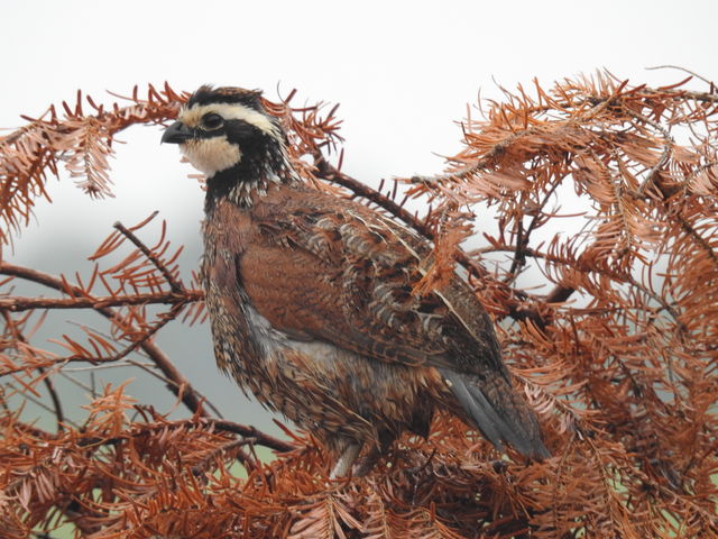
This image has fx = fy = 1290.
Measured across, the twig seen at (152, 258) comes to 3 mm.
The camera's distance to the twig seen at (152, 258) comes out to 557 mm.
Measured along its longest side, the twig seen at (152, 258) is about 42 mm.
